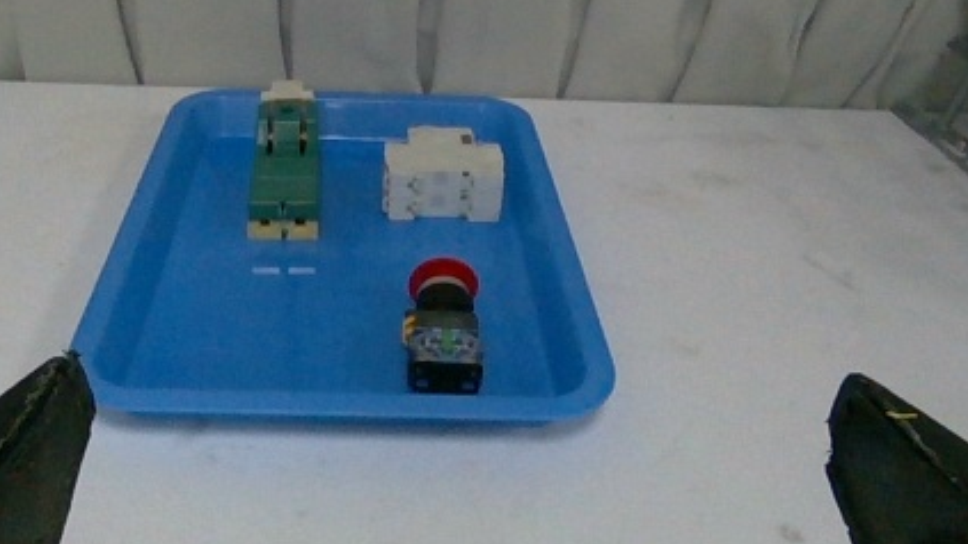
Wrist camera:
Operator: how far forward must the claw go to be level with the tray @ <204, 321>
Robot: 31.6 centimetres.
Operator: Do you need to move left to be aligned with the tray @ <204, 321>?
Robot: Yes.
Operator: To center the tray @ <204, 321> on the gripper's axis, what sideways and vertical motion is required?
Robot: 9.5 centimetres left, 25.1 centimetres down.
